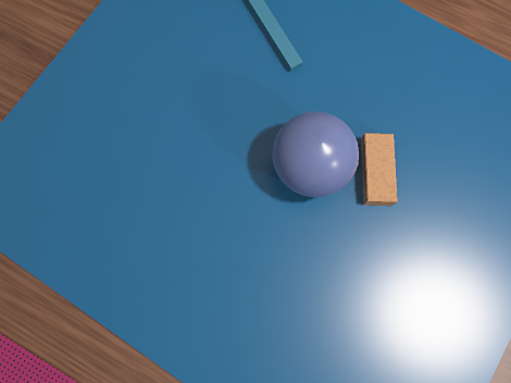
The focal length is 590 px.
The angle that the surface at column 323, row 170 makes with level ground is 38°.
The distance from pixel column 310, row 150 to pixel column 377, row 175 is 8 cm.
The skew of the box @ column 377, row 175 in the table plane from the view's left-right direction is 89°.
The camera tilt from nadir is 13°.
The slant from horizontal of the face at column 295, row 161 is 43°.
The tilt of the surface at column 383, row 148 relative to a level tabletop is 0°.
